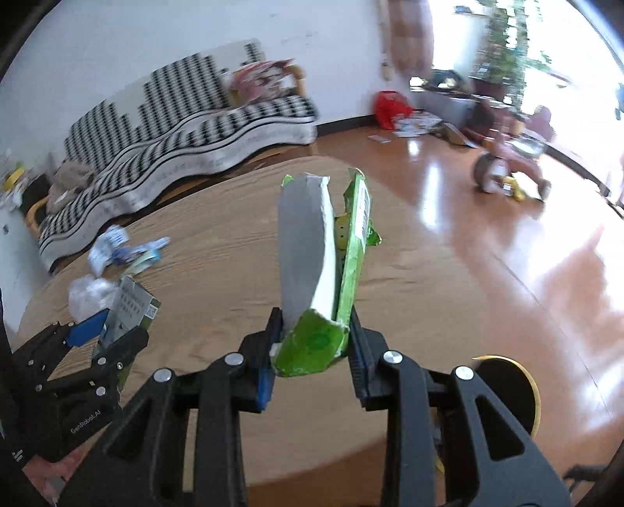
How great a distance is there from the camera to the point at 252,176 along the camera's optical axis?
481mm

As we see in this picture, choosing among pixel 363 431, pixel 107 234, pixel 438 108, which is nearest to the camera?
pixel 363 431

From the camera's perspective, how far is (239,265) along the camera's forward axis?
1.008 feet

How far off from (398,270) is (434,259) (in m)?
0.05

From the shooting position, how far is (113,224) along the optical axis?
0.79 m

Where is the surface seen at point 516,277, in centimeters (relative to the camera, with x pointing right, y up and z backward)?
(79.4, -8.8, -67.9)

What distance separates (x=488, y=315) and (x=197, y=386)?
10.59 inches

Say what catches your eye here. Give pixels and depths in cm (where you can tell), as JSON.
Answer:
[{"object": "torn green carton", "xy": [323, 273]}, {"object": "pack", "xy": [130, 308], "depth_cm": 14.9}]

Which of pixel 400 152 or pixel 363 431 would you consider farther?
pixel 400 152

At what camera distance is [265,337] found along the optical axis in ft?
0.30

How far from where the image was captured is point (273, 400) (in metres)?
0.18

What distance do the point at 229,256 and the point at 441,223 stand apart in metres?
0.93

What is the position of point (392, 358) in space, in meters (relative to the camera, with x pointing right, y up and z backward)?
(0.028, -0.036, -0.075)

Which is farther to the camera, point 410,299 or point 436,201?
point 436,201

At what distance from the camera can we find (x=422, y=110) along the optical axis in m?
1.93

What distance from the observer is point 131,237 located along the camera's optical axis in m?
0.41

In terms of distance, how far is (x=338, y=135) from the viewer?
5.886ft

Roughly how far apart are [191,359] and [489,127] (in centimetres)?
233.4
